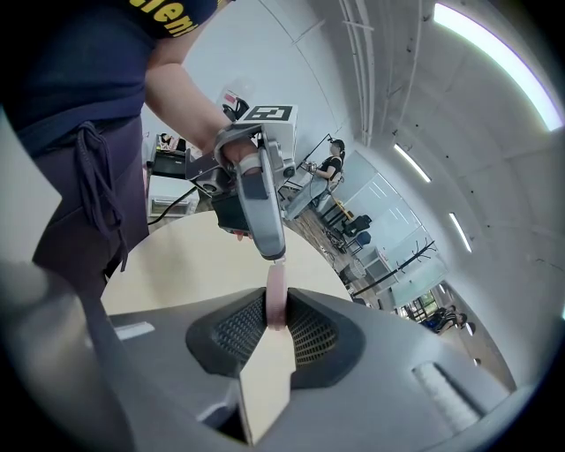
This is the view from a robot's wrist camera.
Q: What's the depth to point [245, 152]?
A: 0.130 meters.
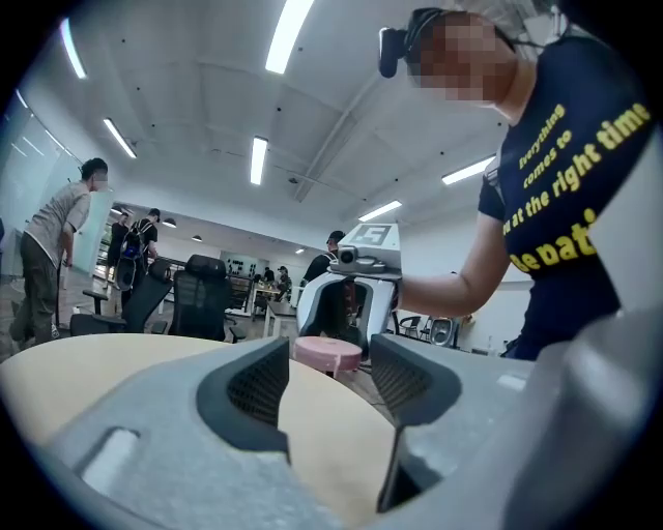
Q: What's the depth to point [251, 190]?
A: 3.653 meters.
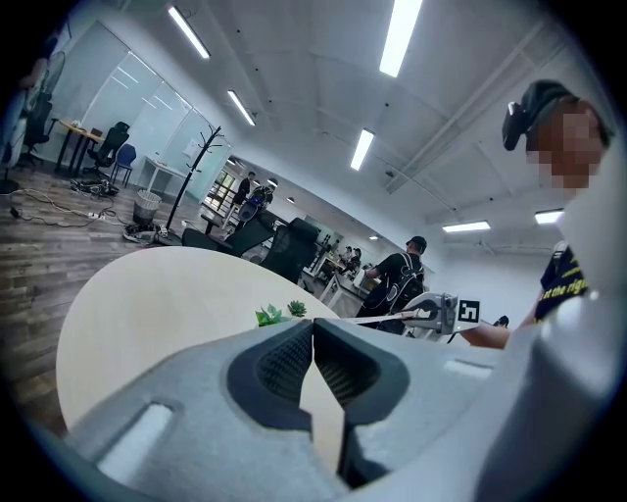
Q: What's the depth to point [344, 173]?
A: 4.006 meters.
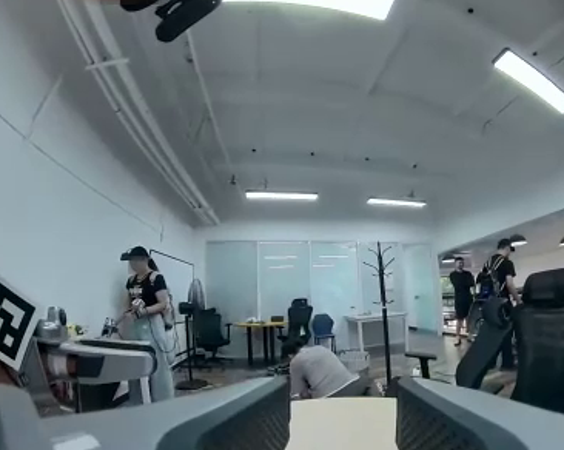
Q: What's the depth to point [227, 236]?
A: 5.045 meters.
